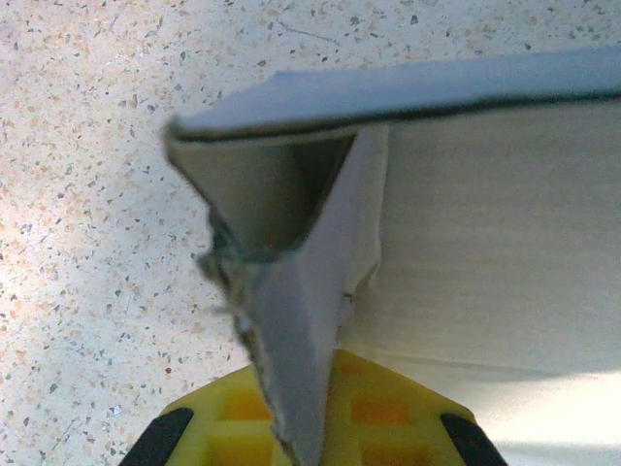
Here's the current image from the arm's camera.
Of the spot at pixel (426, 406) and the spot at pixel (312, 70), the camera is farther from the spot at pixel (312, 70).
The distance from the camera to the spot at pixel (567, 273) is 0.119 meters.
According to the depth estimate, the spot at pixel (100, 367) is 0.153 meters from the camera.
